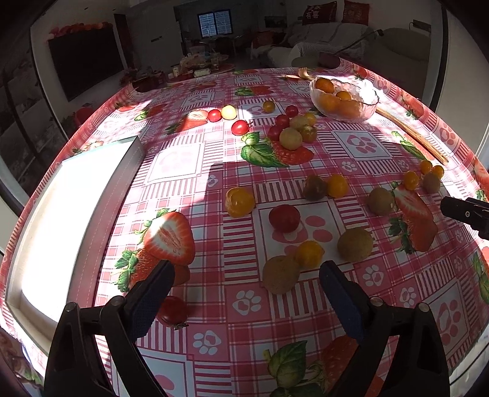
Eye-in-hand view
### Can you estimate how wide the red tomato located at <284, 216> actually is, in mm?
24 millimetres

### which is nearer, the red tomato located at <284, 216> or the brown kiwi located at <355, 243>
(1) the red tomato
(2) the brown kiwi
(2)

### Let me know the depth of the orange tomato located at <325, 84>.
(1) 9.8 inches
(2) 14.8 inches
(1)

